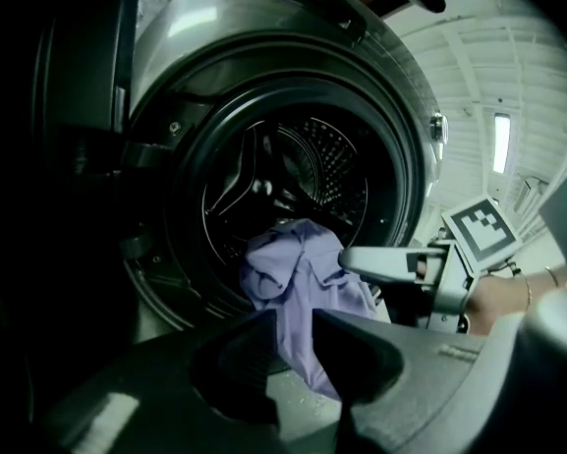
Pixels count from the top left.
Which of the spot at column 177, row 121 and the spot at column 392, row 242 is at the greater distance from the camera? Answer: spot at column 392, row 242
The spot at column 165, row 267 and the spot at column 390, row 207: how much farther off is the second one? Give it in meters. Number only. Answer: 0.119
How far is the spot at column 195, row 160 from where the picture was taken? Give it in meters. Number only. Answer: 0.109
